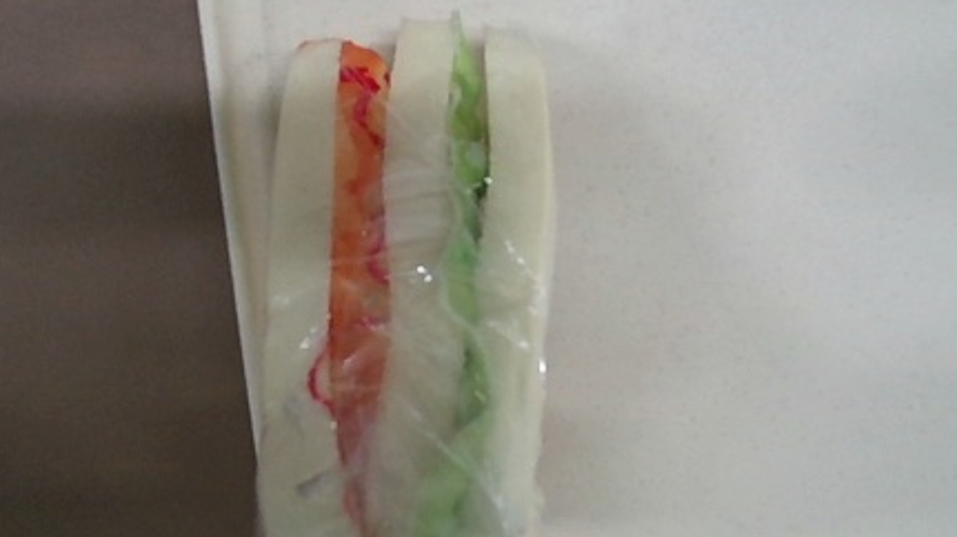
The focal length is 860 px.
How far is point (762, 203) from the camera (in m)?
0.205
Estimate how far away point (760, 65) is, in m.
0.197
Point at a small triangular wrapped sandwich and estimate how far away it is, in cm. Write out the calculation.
Pixel: (405, 362)
Opposite edges: (264, 381), (545, 398)
Size in the image = √((545 - 264)² + (398 - 381)²) = 282 px
Actual size ≈ 4.5 cm
Distance = focal length × actual size / size in the image = 860 × 4.5 / 282 = 13.7 cm
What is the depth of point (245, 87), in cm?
19.6
